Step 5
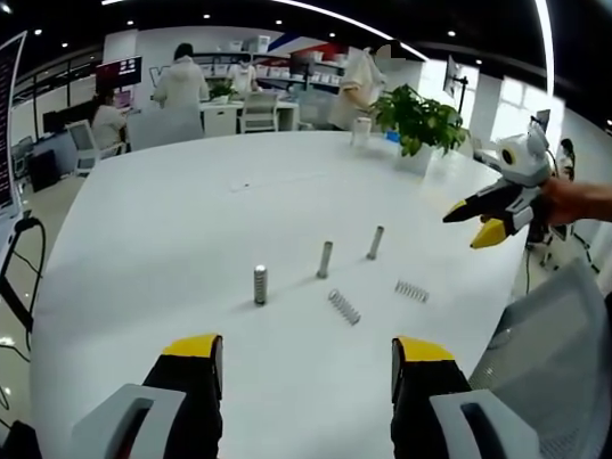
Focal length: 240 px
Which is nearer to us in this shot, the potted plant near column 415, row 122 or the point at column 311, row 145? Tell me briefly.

The potted plant near column 415, row 122.

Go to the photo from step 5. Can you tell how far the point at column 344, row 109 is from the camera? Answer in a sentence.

The depth is 158.0cm.

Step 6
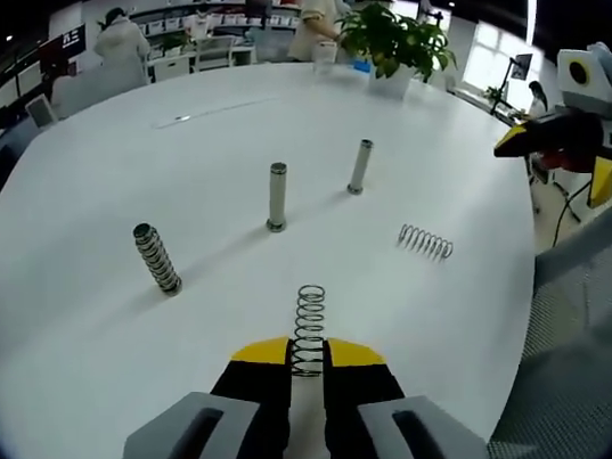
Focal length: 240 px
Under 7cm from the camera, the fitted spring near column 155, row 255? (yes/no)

No

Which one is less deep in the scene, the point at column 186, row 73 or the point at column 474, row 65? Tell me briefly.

Looks like the point at column 186, row 73.

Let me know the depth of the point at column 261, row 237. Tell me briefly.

19.5cm or so.

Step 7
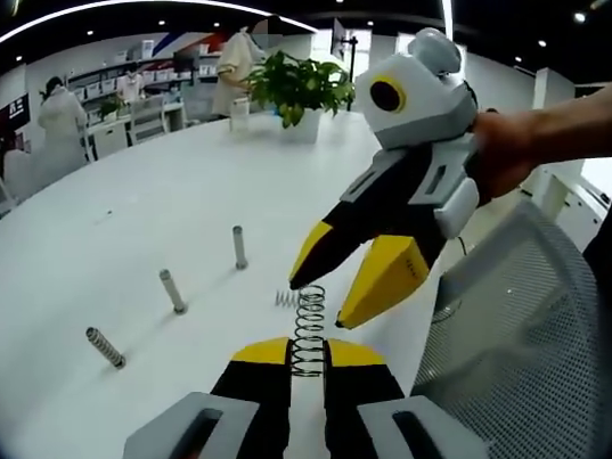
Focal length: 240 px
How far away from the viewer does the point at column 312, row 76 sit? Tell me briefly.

About 65.7cm from the camera.

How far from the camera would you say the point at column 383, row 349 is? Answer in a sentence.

I'd estimate 21.5cm.

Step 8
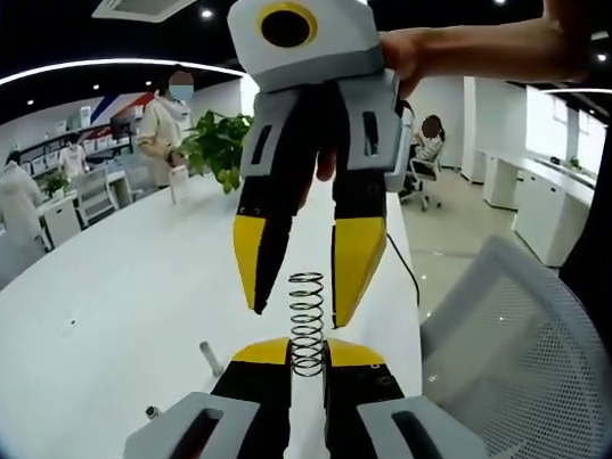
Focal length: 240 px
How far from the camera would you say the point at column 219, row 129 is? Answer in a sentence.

Its depth is about 67.5cm.

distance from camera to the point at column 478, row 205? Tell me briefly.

Estimated at 288.4cm.

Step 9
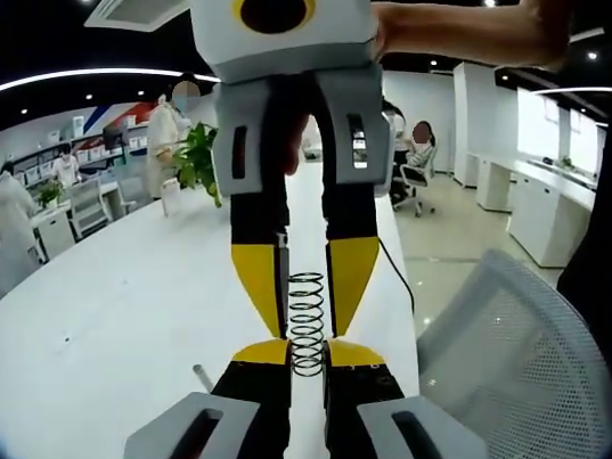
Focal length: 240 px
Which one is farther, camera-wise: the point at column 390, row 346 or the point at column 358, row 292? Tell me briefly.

Farther: the point at column 390, row 346

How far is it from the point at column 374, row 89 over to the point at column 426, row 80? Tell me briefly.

Somewhere around 604.2cm.

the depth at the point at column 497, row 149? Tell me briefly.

Roughly 339.6cm.

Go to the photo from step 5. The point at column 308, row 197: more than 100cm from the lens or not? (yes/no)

No

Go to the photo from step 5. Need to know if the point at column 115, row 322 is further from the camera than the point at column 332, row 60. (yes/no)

No

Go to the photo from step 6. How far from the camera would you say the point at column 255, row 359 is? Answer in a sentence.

That's 8.2cm.

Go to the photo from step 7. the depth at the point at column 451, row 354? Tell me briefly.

Approximately 21.8cm.

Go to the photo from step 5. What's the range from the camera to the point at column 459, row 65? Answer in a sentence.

That's 406.8cm.

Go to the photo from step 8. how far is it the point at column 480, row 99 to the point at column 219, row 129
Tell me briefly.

About 479.2cm.

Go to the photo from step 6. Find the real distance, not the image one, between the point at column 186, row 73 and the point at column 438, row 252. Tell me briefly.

Around 304.2cm, point to point.

